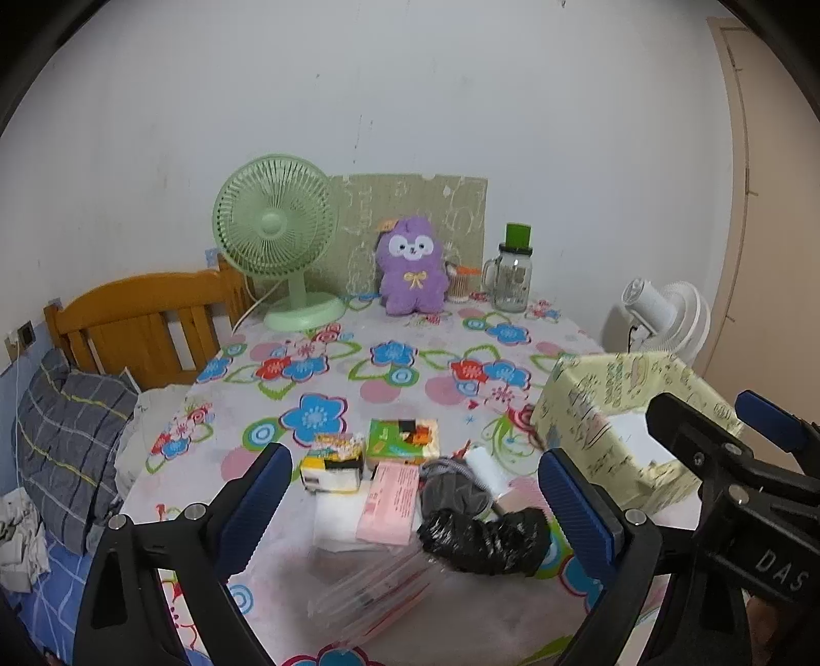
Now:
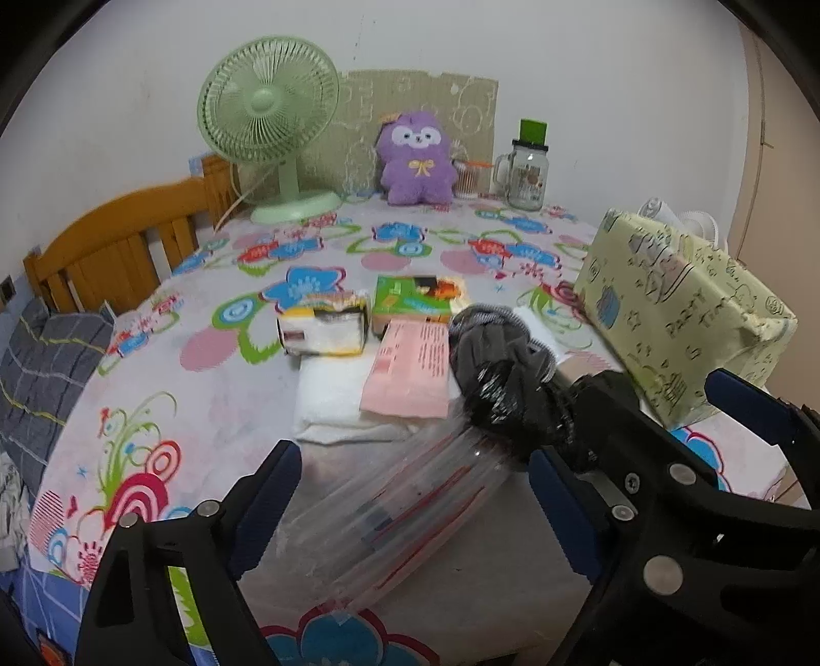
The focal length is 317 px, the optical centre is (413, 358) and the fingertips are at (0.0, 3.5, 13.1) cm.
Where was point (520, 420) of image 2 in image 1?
[451, 550]
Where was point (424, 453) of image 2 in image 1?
[394, 564]
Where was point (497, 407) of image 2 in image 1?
[437, 541]
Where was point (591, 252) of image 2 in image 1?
[543, 393]
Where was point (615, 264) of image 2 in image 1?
[558, 409]
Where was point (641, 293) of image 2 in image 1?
[573, 439]
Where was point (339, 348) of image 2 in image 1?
[342, 488]
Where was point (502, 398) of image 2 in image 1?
[441, 536]
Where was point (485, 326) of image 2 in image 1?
[443, 475]
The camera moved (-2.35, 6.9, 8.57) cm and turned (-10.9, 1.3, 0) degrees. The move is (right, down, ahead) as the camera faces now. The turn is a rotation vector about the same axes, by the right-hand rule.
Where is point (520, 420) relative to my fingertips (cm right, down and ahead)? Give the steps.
Same point in image 1: (451, 550)
Lens distortion: noticeable, but triangulation still works here
Corrected for the turn = (451, 550) rotated by (10.9, -1.3, 0) degrees = (441, 475)
Shift in x = 441 - 520 = -79 px
Pixels from centre = 441 - 413 = 28 px
Depth = (focal length · move right - pixels from centre · move ahead) / shift = (317 · (-2.35) - 28 · 8.57) / (-79) = (-744.95 - 239.96) / (-79) = -984.91 / (-79) = 12.5 cm
Right of the camera ≈ 4.5 cm
Down from the camera ≈ 2.6 cm
From the fingertips = (right, down, depth) - fingertips = (4.5, 2.6, 12.5) - (0.0, 3.5, 13.1) = (4.5, -0.9, -0.6) cm
Would closing now pinch that exact spot? maybe
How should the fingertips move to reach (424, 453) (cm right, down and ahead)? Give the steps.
Same point in image 1: (394, 564)
Lens distortion: too large to triangulate
Estimated depth ≈ 14.9 cm
Right of the camera ≈ 0.6 cm
Down from the camera ≈ 4.6 cm
From the fingertips = (right, down, depth) - fingertips = (0.6, 4.6, 14.9) - (0.0, 3.5, 13.1) = (0.6, 1.1, 1.8) cm
Would closing now pinch that exact spot? maybe
